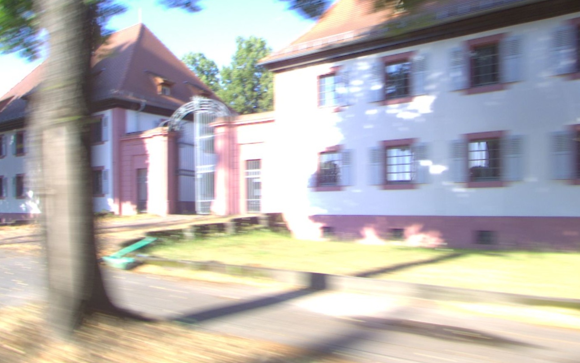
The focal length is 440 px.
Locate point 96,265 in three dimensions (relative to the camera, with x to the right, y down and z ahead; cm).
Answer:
(-185, 78, 442)

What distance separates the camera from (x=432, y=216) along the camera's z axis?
1480 cm

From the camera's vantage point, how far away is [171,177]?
24.1 m

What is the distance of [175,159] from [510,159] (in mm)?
17138

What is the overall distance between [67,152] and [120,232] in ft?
41.1

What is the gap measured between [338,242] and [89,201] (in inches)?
408

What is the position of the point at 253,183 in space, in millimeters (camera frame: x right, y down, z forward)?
(-1676, 111, 21183)

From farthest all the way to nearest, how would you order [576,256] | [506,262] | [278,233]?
[278,233], [576,256], [506,262]

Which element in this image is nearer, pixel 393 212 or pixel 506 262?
pixel 506 262

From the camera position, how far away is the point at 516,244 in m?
13.0

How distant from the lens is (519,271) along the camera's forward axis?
318 inches

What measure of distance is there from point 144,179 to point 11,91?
2233 centimetres

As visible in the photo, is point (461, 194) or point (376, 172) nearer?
point (461, 194)

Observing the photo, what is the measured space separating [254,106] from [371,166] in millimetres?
28067

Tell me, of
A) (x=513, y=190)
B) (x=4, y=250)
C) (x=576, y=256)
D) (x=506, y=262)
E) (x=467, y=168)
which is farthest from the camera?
(x=467, y=168)

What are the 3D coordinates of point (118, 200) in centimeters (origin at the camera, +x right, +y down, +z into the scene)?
(-966, 108, 2601)

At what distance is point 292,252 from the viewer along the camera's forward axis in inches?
462

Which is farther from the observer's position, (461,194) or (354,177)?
(354,177)

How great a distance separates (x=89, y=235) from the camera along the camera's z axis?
431cm

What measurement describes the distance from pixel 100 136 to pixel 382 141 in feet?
41.7

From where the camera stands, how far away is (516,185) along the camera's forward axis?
1322 centimetres

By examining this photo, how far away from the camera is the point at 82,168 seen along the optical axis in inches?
168

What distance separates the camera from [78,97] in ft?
14.2
